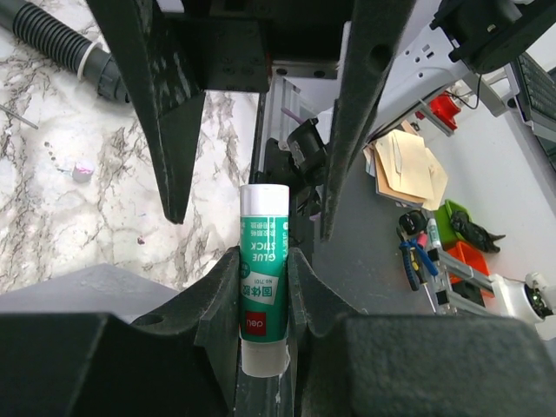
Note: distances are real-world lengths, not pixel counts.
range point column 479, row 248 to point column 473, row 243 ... 7.1cm
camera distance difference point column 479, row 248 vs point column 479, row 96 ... 144.5cm
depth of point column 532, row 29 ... 33.1cm
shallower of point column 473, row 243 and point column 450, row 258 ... point column 450, row 258
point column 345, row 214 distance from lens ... 70.9cm
